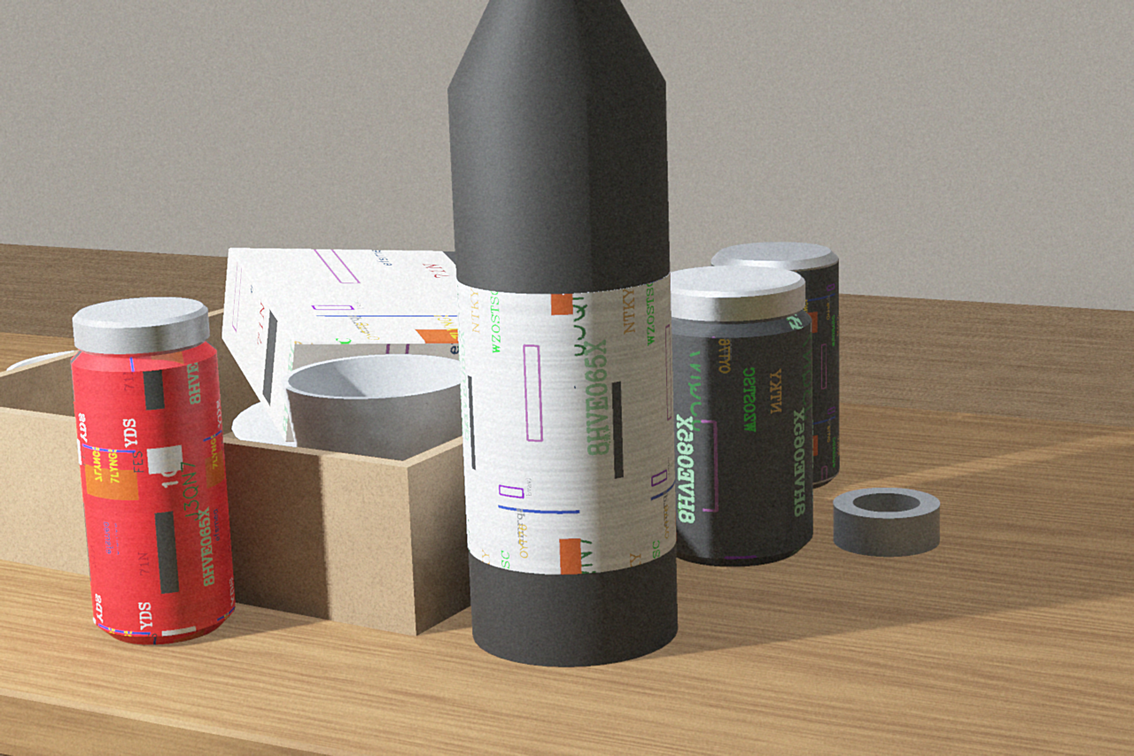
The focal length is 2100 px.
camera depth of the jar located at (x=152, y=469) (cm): 87.2
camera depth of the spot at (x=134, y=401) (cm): 86.5
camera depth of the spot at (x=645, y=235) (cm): 82.8
